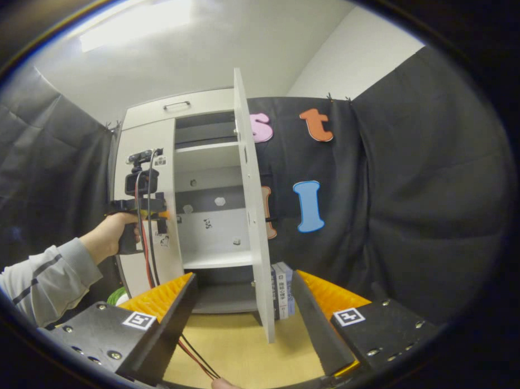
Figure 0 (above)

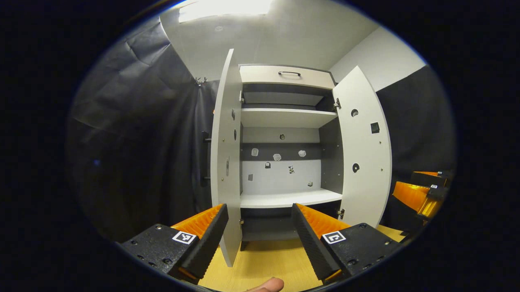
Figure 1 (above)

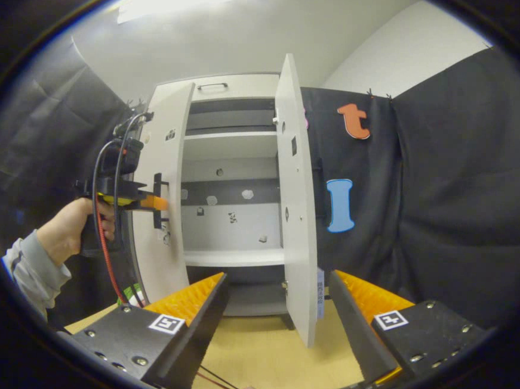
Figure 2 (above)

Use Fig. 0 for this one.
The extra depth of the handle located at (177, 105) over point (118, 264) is 11.3 cm.
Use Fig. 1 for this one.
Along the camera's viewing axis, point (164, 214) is 46.0 cm out.
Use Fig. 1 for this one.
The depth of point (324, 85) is 54.3 cm.
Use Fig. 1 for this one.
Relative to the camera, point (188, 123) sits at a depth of 81.9 cm.
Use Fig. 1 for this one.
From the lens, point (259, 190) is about 72.3 cm away.
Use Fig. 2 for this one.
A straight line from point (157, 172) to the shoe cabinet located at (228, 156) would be 41.9 cm long.
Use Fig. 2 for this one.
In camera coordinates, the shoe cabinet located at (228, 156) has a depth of 83.6 cm.
